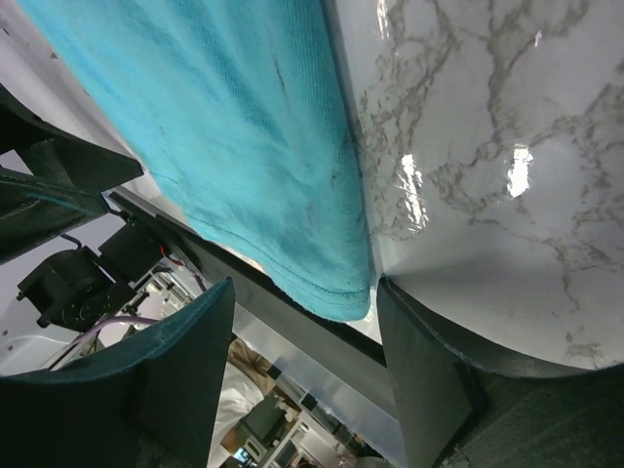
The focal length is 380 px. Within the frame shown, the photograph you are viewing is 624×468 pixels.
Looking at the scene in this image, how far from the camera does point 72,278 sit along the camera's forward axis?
0.41 meters

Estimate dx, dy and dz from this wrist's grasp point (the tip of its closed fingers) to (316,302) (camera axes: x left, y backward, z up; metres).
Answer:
(-0.004, -0.007, -0.007)

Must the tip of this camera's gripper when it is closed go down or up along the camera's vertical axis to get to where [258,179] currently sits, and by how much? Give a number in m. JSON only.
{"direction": "up", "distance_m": 0.040}

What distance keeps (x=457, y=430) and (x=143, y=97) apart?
0.16m

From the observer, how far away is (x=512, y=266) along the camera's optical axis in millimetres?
92

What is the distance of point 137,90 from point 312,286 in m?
0.11

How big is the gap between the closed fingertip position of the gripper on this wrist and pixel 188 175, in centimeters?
8.2

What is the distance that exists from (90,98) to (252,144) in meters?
0.19

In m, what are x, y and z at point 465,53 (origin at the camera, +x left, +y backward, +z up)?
(-0.025, -0.061, 0.030)

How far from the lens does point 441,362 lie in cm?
7.5

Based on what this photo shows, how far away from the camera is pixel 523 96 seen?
0.06 metres

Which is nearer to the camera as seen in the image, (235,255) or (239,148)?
(239,148)

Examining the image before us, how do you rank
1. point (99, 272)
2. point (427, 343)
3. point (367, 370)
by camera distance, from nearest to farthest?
point (427, 343) < point (367, 370) < point (99, 272)

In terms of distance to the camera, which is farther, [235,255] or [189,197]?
[235,255]

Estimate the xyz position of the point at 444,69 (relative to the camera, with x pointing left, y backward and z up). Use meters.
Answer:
(-0.023, -0.066, 0.029)

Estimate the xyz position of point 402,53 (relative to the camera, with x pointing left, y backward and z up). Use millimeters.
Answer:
(-17, -69, 33)

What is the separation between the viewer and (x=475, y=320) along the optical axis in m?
0.12

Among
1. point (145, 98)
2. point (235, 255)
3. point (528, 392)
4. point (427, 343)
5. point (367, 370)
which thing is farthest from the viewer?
point (235, 255)

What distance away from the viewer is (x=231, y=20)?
8.8cm

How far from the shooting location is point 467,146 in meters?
0.07

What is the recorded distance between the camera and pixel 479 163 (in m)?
0.08

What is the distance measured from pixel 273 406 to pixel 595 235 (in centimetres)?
336.8

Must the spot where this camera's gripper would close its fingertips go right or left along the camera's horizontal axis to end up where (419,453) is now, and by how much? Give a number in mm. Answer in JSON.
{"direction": "right", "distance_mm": 28}

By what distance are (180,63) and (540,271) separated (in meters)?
0.11

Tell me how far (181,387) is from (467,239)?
0.251 feet

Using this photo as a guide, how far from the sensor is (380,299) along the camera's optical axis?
0.450 feet

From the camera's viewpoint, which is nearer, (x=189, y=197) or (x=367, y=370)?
(x=189, y=197)
